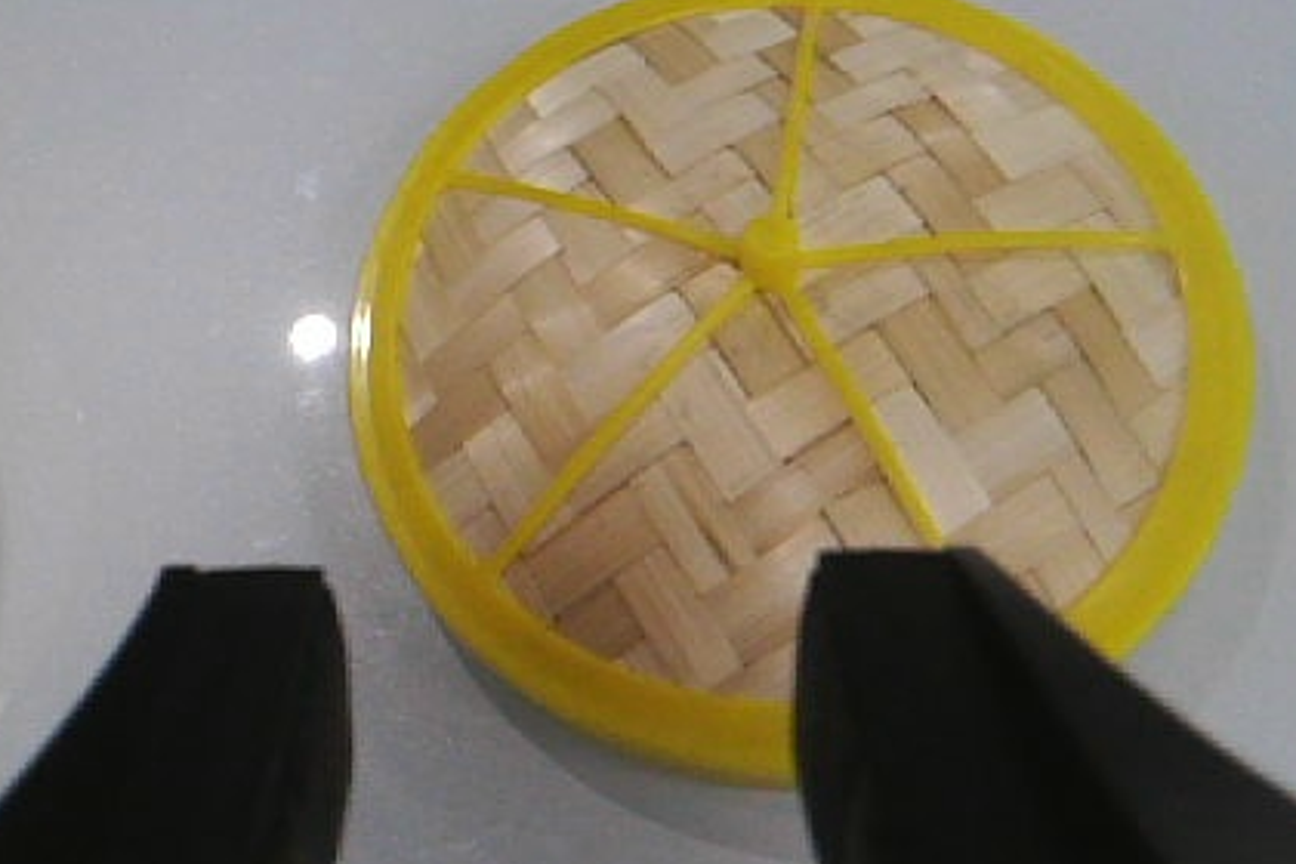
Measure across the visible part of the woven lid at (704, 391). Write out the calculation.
Physical span ≈ 21.7 cm
Edges: (387, 514), (1202, 200)
Span in the image = √((1202 − 387)² + (514 − 200)²) = 873 px
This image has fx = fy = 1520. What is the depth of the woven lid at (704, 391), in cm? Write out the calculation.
Depth = focal length × physical span / span in the image = 1520 × 21.7 / 873 = 37.8 cm
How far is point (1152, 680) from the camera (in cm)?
34.3
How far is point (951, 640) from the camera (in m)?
0.095
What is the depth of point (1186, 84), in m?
0.423
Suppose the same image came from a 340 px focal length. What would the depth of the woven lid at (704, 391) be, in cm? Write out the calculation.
Depth = focal length × physical span / span in the image = 340 × 21.7 / 873 = 8.5 cm
